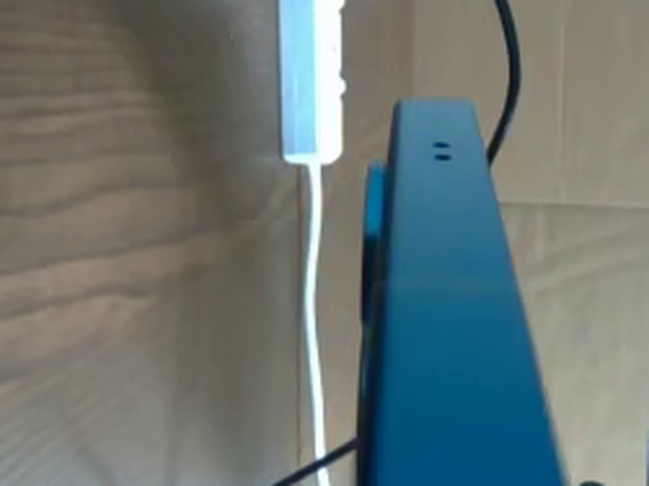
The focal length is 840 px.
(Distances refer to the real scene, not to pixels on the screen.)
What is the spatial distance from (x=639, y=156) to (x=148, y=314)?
2.284 ft

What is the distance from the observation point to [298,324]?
0.580m

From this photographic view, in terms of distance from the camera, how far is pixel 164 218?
14.94 inches

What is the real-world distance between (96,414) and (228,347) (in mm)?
134

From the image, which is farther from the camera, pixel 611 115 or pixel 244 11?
pixel 611 115

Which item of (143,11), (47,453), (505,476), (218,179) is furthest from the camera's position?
(218,179)

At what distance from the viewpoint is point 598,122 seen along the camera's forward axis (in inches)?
35.88

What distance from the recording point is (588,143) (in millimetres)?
921

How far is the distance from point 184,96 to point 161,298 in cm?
9.5

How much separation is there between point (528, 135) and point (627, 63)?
0.130 meters

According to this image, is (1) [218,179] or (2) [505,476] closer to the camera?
(2) [505,476]

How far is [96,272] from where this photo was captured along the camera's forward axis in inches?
12.77

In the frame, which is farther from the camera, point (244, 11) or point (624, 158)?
point (624, 158)

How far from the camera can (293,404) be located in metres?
0.574

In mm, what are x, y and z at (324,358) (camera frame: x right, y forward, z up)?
(1, 612, -84)

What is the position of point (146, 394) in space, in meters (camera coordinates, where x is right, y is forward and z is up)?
(-0.076, 0.366, -0.065)

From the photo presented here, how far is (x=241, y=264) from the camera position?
0.474m

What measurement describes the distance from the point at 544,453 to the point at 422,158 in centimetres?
6.0

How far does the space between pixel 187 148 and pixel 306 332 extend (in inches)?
8.43

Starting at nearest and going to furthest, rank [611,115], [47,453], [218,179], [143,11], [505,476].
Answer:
[505,476], [47,453], [143,11], [218,179], [611,115]

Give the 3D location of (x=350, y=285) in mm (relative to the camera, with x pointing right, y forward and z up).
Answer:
(22, 684, -35)

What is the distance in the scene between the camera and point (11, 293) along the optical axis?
0.276 meters

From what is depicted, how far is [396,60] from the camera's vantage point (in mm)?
866
